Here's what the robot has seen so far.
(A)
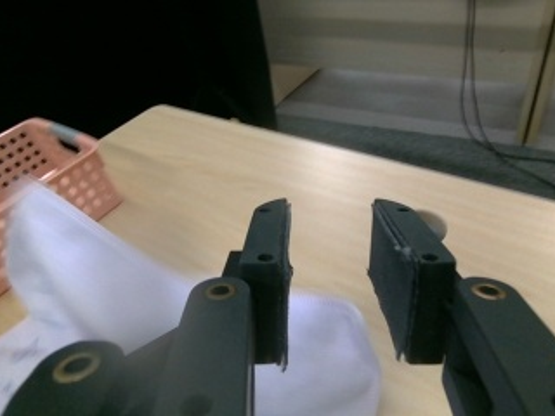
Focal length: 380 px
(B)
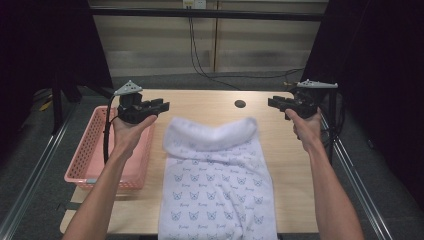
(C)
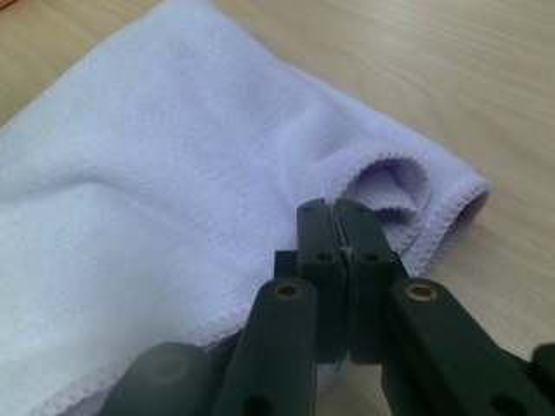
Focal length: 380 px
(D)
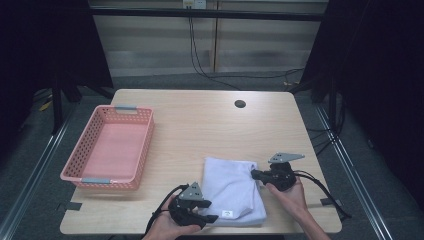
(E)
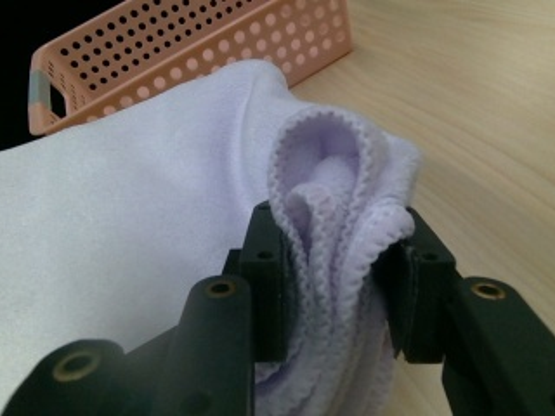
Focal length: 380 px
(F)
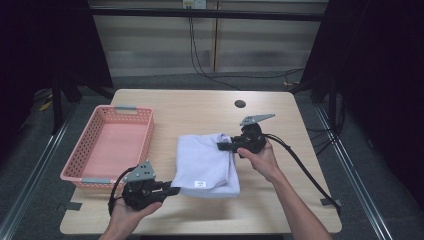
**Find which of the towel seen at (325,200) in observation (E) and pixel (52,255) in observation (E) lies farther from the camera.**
pixel (52,255) in observation (E)

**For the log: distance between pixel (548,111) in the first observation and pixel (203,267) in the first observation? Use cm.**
157.3

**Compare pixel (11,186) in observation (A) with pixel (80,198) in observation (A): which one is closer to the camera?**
pixel (80,198) in observation (A)

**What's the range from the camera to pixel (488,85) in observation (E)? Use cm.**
27.8

